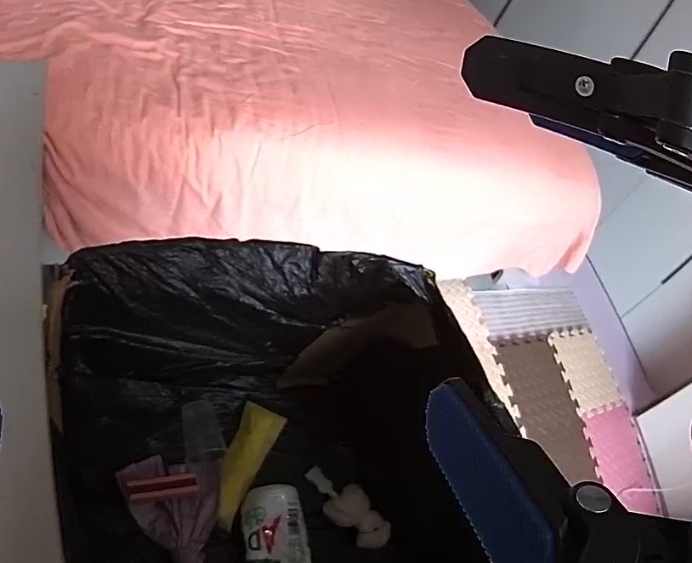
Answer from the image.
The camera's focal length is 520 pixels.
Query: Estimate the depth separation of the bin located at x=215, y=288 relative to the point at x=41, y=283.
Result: 0.178 m
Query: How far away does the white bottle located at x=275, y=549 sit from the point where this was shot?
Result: 0.443 m
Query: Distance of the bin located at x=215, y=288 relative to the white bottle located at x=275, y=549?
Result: 0.254 m
